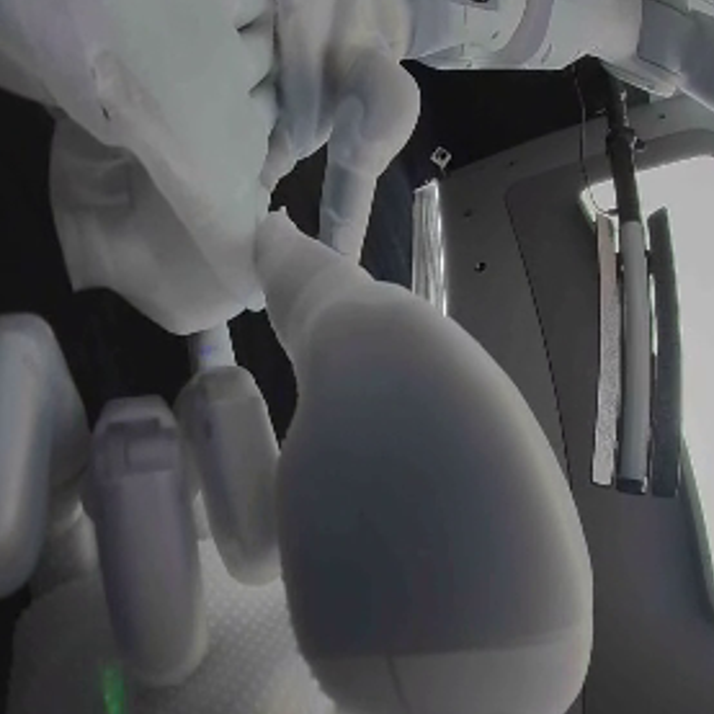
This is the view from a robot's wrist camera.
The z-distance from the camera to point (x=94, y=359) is 0.432 m.
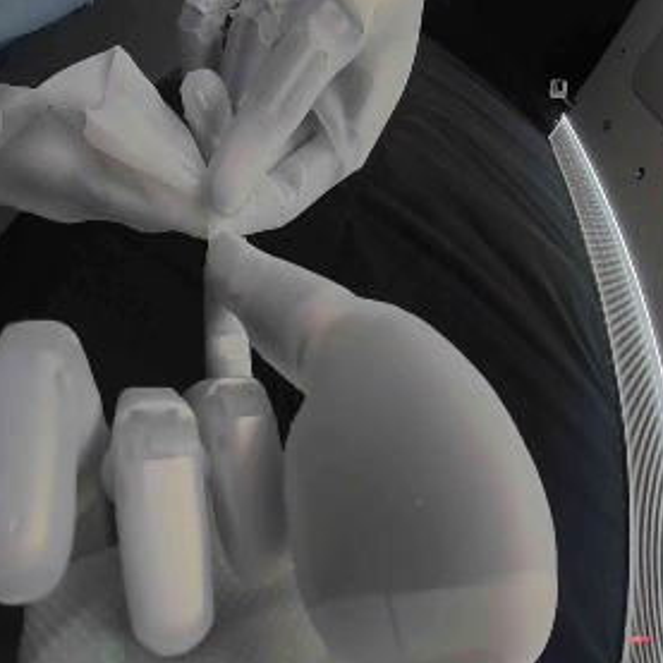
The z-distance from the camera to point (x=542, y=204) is 1.392 m.
